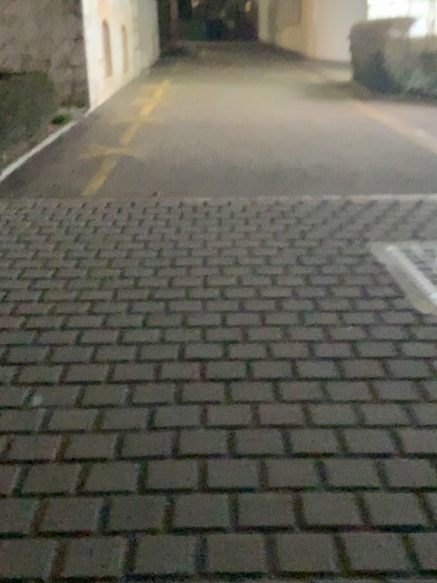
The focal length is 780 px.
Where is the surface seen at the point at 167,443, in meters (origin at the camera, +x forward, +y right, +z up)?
(2.82, -0.18, -0.54)

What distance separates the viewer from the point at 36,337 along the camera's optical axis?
372cm

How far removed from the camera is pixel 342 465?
8.80 ft

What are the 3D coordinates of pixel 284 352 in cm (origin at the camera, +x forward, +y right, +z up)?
(357, 30, -28)

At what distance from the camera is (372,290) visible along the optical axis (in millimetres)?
4334

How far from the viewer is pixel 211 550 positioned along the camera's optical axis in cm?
226

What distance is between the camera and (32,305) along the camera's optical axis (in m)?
4.12

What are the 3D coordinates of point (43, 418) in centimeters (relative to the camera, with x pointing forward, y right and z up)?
(299, -66, -48)

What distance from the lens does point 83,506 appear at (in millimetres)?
2462

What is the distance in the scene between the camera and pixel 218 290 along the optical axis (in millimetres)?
4352

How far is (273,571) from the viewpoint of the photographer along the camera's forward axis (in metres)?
2.18

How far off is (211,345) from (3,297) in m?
1.28

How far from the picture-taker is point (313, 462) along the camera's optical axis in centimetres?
271
